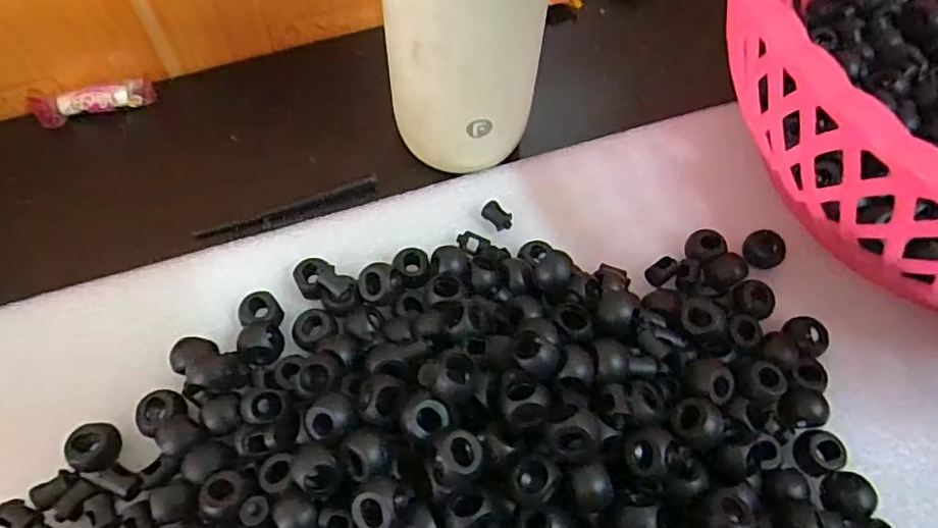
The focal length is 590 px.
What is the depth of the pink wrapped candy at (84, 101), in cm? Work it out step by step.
Edge pixels: (31, 113), (156, 92)
Real span ≈ 6.7 cm
Span in the image = √((156 - 31)² + (113 - 92)²) = 127 px
Depth = focal length × real span / span in the image = 590 × 6.7 / 127 = 31.1 cm
